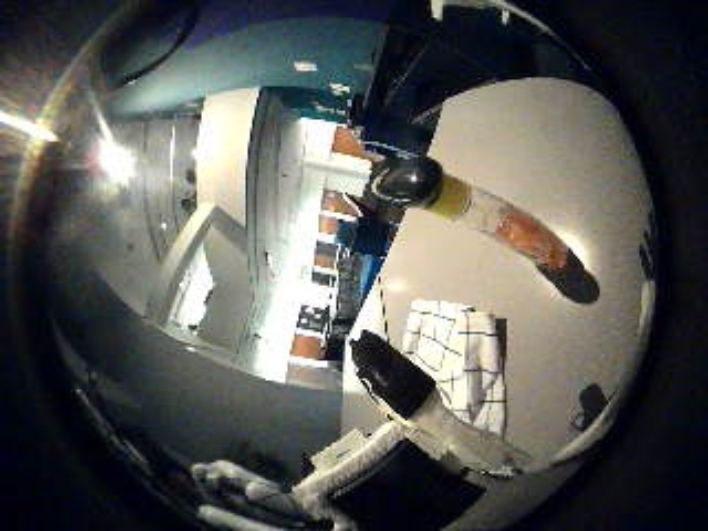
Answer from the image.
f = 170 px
Tell me the distance between the camera and the surface at x=381, y=127. In feet, please. A rough figure will do. Return JSON.
Answer:
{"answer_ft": 6}
Tell me the distance between the camera and the surface at x=465, y=295. In feet, please. A rough figure will do. Return JSON.
Answer:
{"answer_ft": 1}
Tell me the distance between the camera and the surface at x=394, y=133. In feet, please. A rough figure will do. Return JSON.
Answer:
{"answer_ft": 7}
Tell me the distance between the camera and the surface at x=441, y=324. In feet, please. A rough figure will do. Return JSON.
Answer:
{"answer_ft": 1}
Tell me the distance between the camera and the surface at x=368, y=233. In feet, please. A rough figure will do. Return JSON.
Answer:
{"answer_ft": 6}
Tell me the distance between the camera and the surface at x=313, y=401. In feet, please. A rough figure will do. Return JSON.
Answer:
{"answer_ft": 5}
How far do you reckon the surface at x=313, y=401 is from the surface at x=465, y=295, in feet? A rough figure will do. Return JSON.
Answer:
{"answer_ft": 8}
